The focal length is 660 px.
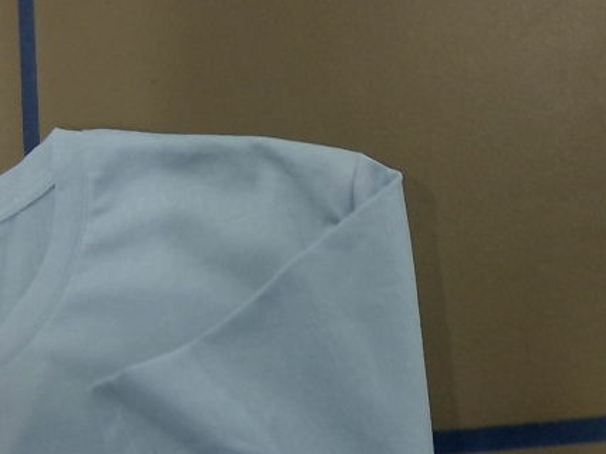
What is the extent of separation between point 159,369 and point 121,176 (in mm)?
97

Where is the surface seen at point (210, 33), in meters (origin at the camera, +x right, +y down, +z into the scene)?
(-0.046, -0.098, 0.333)

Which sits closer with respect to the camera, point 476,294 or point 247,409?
point 476,294

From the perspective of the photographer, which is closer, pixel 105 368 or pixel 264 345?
pixel 264 345

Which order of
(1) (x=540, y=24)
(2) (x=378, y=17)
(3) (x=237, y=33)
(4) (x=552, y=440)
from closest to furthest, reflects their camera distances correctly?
(4) (x=552, y=440)
(1) (x=540, y=24)
(2) (x=378, y=17)
(3) (x=237, y=33)

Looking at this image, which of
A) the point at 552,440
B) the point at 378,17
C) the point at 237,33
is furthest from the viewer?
the point at 237,33

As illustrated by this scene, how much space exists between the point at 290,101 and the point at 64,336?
16.0 centimetres

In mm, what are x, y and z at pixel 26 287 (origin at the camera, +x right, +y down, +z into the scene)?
(-139, 30, 345)

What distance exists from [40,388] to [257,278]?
12.3 centimetres

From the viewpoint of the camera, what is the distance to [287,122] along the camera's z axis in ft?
1.033

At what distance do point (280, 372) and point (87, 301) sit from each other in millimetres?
107

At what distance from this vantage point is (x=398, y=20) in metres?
0.304

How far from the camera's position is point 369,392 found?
0.279 m

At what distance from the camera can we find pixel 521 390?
26.6 cm

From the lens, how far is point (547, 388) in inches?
10.38

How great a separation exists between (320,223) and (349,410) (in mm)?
83

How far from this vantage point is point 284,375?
0.966 ft

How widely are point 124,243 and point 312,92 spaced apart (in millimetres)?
119

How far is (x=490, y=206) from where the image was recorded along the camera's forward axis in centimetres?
28.1

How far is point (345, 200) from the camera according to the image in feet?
0.970

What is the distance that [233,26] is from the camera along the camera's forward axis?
33.0 cm

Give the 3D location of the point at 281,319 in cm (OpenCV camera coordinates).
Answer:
(-0.9, 4.2, 29.9)
